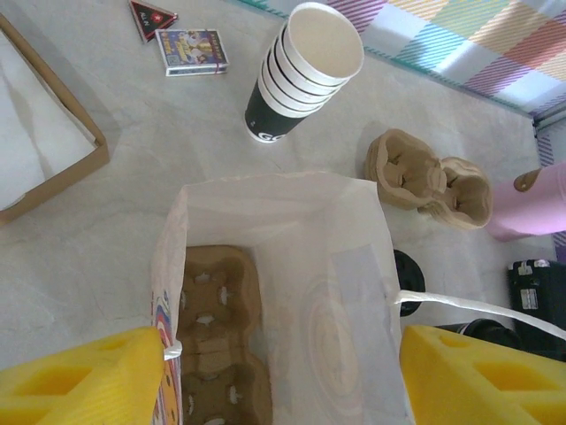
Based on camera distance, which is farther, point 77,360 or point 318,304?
point 318,304

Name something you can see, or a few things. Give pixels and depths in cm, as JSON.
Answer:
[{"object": "bag", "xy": [354, 292], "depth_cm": 22.9}, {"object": "brown cup carrier", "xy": [217, 300], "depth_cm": 41.0}]

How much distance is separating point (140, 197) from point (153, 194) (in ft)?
0.05

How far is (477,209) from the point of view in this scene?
540mm

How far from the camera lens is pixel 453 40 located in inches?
24.30

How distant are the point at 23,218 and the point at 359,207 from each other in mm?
350

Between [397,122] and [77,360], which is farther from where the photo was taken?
[397,122]

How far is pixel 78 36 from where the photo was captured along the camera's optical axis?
432 mm

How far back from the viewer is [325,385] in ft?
0.88

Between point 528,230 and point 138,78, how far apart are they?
0.64 metres

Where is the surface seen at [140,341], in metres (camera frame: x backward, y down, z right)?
(-0.081, 0.030, -0.032)

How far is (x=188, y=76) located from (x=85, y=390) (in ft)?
1.57

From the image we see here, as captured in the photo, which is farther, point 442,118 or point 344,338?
point 442,118

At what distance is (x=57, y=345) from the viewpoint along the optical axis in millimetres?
345

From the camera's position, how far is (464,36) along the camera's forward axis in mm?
610

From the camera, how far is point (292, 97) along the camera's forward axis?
1.229ft

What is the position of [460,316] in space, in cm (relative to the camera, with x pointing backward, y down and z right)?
(-54.7, 16.3, 29.0)

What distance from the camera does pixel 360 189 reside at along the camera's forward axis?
0.21 meters
